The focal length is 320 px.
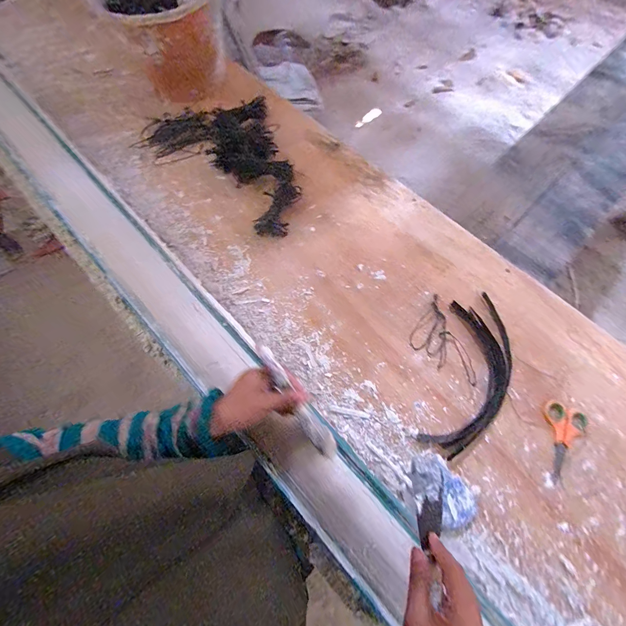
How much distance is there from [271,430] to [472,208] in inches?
36.09

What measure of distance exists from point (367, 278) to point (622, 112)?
1.272 m

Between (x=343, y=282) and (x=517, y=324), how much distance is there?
0.328 meters

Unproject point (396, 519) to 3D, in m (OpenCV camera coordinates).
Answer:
(0.108, 0.266, 0.411)

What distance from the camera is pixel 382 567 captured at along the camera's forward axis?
39.2cm

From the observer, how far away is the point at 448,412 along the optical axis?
52.2 centimetres

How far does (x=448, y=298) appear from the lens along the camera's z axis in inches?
23.22

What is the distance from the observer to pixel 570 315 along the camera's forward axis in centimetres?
58.0

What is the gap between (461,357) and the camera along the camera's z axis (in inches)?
21.82

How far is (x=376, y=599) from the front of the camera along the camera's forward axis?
0.379 metres

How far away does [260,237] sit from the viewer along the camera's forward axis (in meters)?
0.641

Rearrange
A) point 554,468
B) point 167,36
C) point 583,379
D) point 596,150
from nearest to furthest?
point 554,468 < point 583,379 < point 167,36 < point 596,150

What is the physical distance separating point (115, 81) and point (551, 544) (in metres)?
1.240

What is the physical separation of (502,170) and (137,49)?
1.061m

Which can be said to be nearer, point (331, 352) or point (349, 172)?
point (331, 352)

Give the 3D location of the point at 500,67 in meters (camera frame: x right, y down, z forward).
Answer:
(1.186, -1.549, 2.018)

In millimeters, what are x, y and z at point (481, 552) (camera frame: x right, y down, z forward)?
(237, 336, 450)

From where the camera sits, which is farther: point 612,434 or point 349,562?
point 612,434

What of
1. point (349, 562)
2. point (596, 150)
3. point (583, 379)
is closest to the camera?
point (349, 562)

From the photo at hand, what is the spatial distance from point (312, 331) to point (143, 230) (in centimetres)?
35.6

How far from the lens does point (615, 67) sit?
121.2cm

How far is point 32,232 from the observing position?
4.783 ft

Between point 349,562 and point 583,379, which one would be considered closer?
point 349,562
